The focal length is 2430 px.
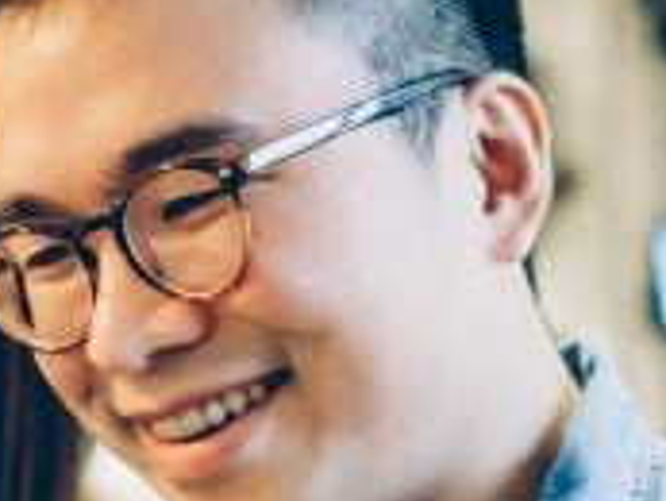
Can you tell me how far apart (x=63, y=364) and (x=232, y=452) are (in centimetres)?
12

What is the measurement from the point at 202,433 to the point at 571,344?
0.95ft

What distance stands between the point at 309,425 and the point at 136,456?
0.09 m

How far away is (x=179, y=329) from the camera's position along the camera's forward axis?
3.74ft

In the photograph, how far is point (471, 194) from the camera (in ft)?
4.07

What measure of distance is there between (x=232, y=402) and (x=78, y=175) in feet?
0.43

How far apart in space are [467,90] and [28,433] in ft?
1.41

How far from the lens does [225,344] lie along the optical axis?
114 cm

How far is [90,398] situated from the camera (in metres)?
1.21

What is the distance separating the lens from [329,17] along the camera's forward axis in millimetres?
1189

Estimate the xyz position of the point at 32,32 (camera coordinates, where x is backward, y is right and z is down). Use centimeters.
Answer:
(-118, -15, -11)

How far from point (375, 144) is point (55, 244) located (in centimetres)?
16

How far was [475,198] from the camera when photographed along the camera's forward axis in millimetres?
1244

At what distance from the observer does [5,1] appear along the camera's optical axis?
1.21 metres

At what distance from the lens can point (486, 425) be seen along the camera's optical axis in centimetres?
122

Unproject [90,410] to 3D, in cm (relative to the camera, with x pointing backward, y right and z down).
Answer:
(-122, -12, 8)

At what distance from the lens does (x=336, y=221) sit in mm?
1151

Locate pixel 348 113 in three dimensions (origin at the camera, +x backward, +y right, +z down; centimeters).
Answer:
(-117, 1, -7)
